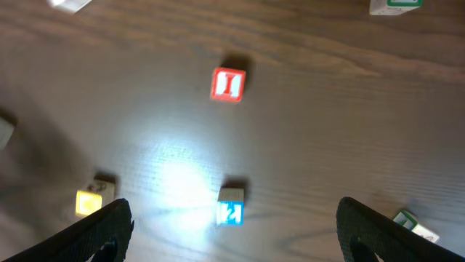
Seen from the camera, the light blue block lies at a depth of 264 millimetres.
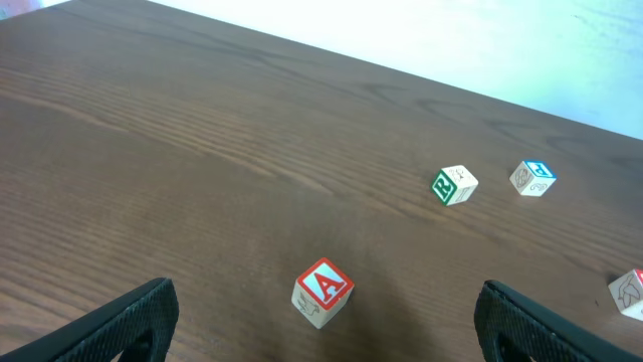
Seen from the camera, the wooden letter block at (626, 288) lies at a depth of 285 millimetres.
